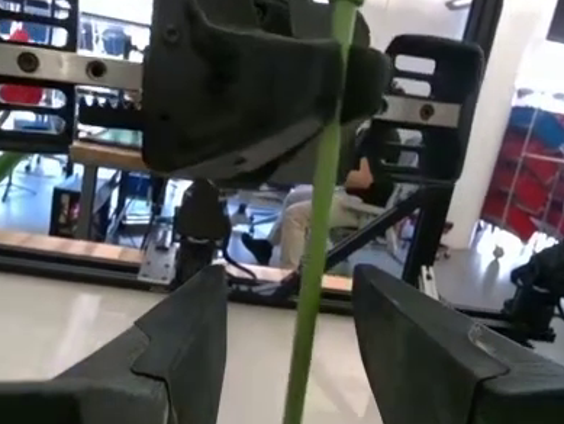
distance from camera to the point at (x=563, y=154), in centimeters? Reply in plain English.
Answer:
Roughly 478.3 cm.
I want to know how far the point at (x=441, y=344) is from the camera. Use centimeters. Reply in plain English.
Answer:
Close to 7.0 cm.
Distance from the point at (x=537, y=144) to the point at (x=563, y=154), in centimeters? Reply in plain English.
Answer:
It comes to 26.6 cm.
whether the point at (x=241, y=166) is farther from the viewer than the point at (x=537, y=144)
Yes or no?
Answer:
no
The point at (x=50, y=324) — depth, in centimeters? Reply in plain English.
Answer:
Around 57.1 cm.
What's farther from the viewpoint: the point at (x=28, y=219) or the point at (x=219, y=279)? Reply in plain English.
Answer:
The farther one is the point at (x=28, y=219).
